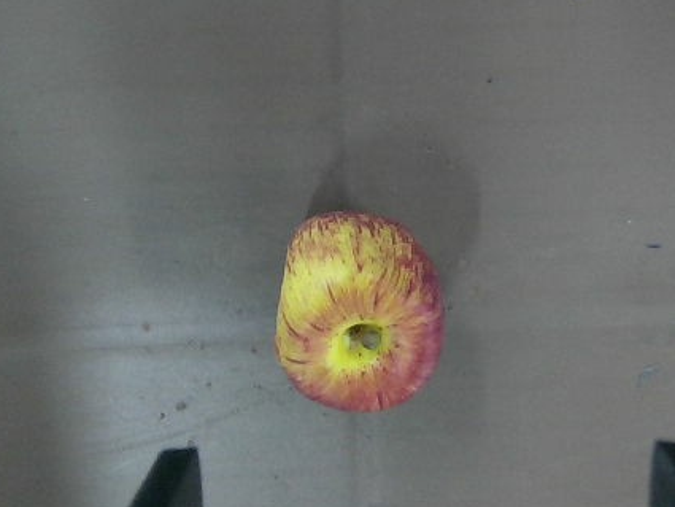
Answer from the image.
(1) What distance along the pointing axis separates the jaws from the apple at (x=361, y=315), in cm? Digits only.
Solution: 9
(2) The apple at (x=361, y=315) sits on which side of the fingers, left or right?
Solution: left
